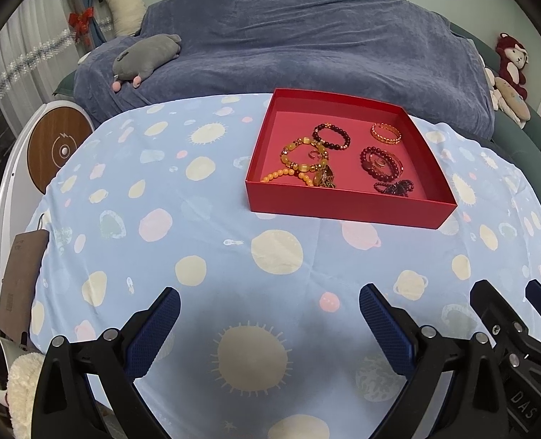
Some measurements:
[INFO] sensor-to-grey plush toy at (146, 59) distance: 74.0cm
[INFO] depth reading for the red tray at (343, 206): 22.0cm
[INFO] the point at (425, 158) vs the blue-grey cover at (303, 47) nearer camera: The point at (425, 158)
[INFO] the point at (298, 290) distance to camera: 19.7cm
